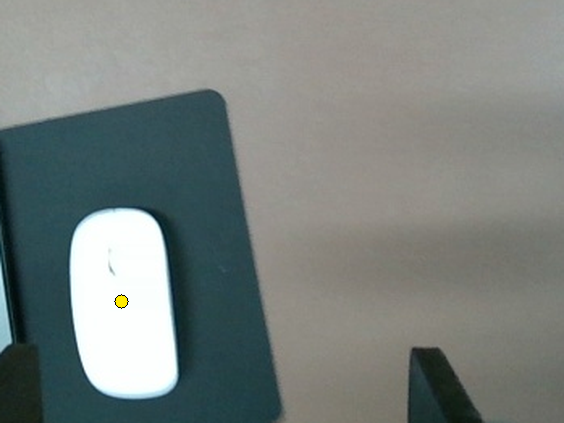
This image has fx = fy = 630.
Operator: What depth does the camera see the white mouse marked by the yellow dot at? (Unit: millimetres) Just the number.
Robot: 365
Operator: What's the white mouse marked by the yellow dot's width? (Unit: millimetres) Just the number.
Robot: 61
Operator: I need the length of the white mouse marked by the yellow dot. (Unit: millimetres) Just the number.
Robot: 116
